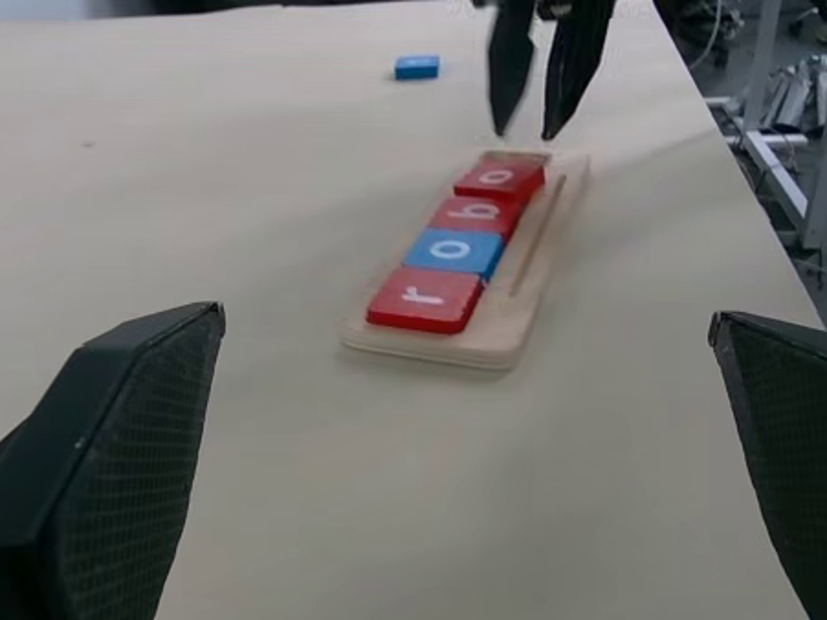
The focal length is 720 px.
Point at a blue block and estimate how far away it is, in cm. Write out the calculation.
Pixel: (439, 250)
Edges: (414, 244), (499, 258)
Apparent span = sqrt((499 - 414)^2 + (258 - 244)^2) = 86 px
Real span: about 3.1 cm
Depth = focal length * real span / apparent span = 720 * 3.1 / 86 = 26.0 cm
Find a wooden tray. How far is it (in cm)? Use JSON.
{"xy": [492, 345], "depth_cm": 21.0}
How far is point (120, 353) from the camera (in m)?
0.074
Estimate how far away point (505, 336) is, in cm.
21.3
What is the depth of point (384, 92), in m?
0.478
